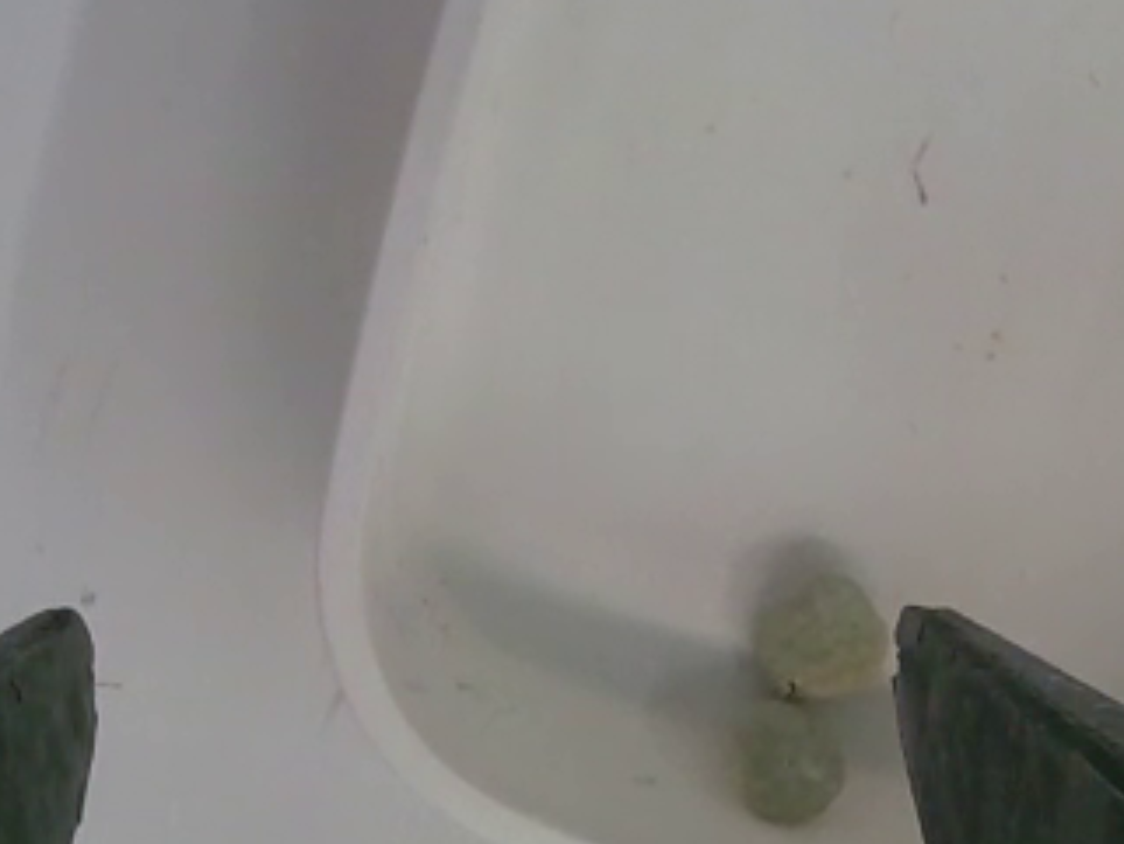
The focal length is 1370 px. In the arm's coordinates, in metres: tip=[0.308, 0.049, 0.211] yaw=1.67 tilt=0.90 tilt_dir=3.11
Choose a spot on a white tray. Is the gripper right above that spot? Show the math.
White tray: at (1010, 155)
Where the gripper would land: (376, 565)
Offset right in the image: about 0.172 m
Offset up in the image: about 0.107 m
Image right, in the arm's axes = (cos(yaw), sin(yaw)) = (cos(1.67), sin(1.67)) = (-0.099, 0.995)
Image up, in the arm's axes = (-sin(yaw), cos(yaw)) = (-0.995, -0.099)
Move = offset right * image right + offset up * image up = 0.172 * (-0.099, 0.995) + 0.107 * (-0.995, -0.099) = (-0.123, 0.161) m
Target = tip + move = (0.308, 0.049) + (-0.123, 0.161) = (0.185, 0.210) m
Length of the move = sqrt((-0.123)^2 + 0.161^2) = 0.203 m
Lined up (within 0.02 m)? 0.203 >= 0.02, so no
